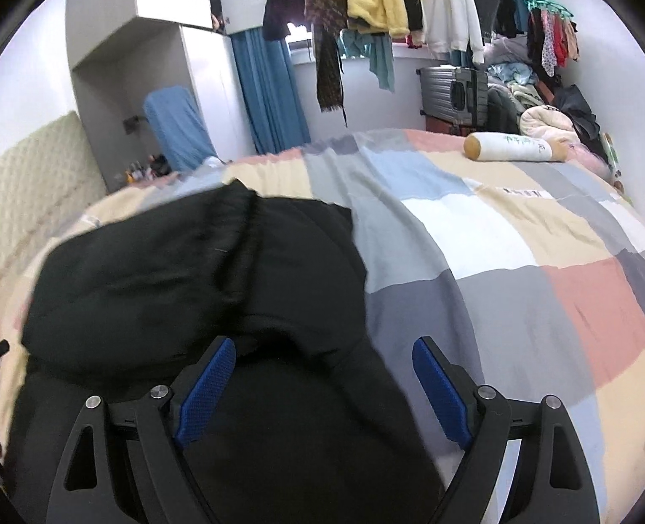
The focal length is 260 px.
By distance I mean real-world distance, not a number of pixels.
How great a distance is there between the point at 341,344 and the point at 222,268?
3.67 inches

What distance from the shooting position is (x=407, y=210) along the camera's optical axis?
345 mm

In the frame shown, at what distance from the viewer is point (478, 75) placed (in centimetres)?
105.3

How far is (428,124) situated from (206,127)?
160.6 cm

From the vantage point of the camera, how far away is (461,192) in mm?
391

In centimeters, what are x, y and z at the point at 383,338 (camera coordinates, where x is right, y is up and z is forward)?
(5.6, -6.9, 22.5)

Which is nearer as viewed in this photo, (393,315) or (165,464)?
(165,464)

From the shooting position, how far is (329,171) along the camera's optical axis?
52.1 centimetres

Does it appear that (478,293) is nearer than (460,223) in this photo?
Yes

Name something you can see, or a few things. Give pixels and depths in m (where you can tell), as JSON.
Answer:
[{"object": "rack", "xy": [549, 4]}, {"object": "bolster pillow", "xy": [510, 146], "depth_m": 0.477}, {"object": "suitcase", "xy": [450, 93], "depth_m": 1.233}]

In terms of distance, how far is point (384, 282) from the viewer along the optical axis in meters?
0.276

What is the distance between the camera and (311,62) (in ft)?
4.921

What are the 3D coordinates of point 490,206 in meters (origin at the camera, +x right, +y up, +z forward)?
(0.275, 0.093, 0.353)

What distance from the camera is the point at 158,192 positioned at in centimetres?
65.5

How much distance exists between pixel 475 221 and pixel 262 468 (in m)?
0.385

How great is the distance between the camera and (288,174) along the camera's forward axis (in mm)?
552

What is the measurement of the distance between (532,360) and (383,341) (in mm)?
151

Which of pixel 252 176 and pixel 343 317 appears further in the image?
pixel 252 176
